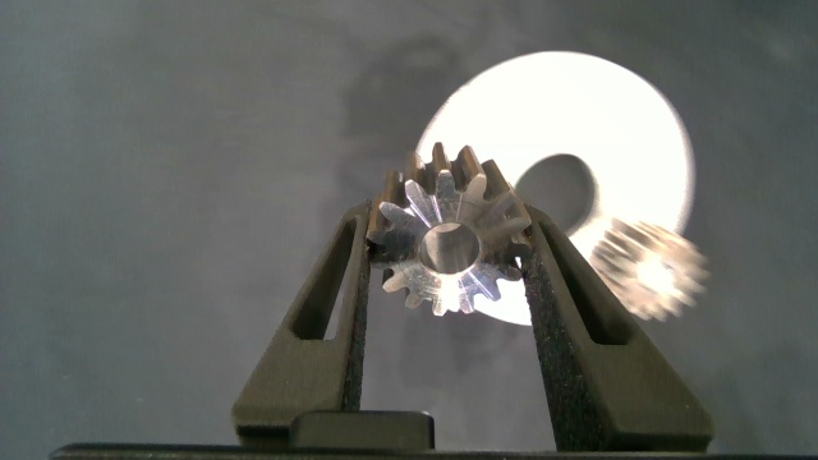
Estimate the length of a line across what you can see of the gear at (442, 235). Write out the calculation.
True size: about 4.1 cm
Edges: (386, 275), (511, 188)
Size in pixels = sqrt((511 - 386)^2 + (275 - 188)^2) = 152 px
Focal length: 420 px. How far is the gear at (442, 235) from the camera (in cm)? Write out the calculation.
Distance from the camera = focal length * true size / size in pixels = 420 * 4.1 / 152 = 11.3 cm
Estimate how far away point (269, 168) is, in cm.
20.7
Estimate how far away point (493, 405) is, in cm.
25.7
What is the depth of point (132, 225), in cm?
21.4
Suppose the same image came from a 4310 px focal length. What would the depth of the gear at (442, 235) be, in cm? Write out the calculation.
Distance from the camera = focal length * true size / size in pixels = 4310 * 4.1 / 152 = 116.3 cm
